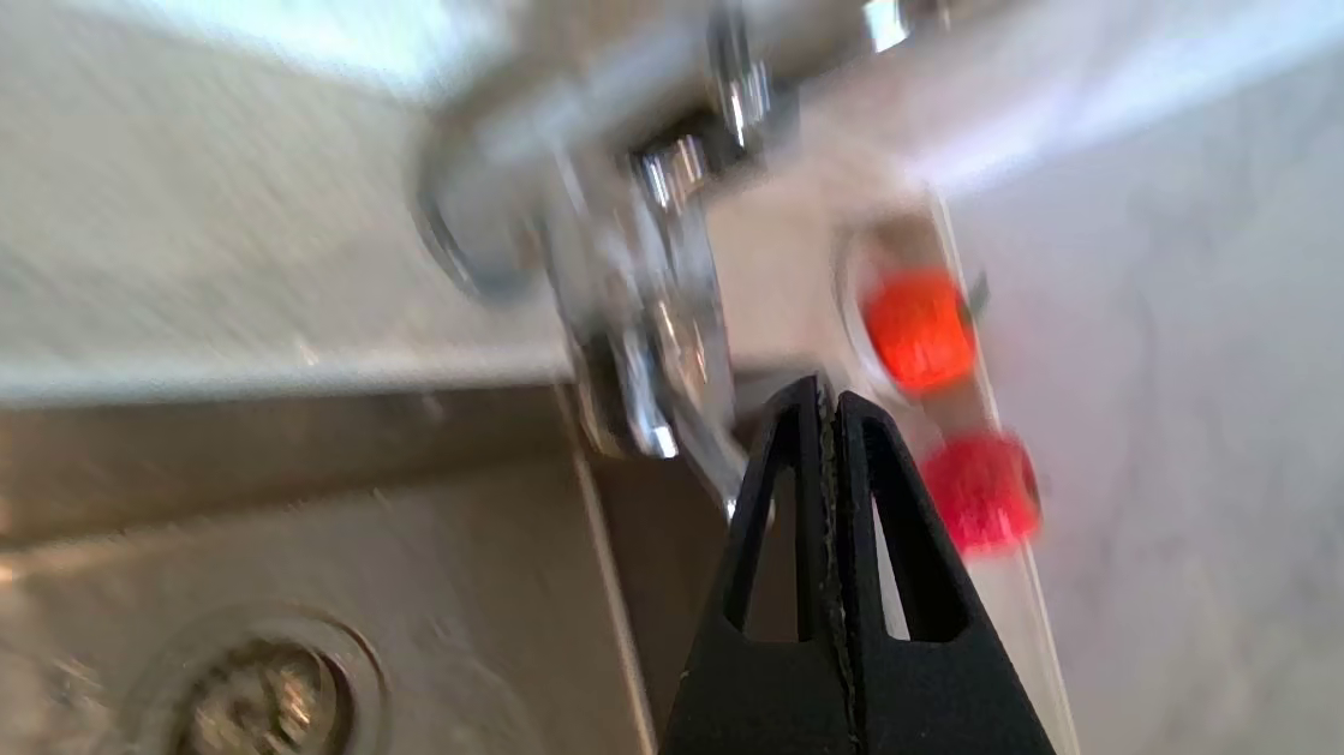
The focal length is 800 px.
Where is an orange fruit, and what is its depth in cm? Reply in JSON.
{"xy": [921, 331], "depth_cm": 47.8}
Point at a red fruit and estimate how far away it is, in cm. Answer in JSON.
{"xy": [980, 491], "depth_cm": 47.0}
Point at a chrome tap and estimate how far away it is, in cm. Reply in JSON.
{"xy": [646, 313], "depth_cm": 22.1}
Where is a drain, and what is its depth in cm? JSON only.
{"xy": [255, 725], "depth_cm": 37.1}
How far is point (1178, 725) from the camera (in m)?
0.504
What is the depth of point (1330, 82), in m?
0.436
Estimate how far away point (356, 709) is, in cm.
41.2
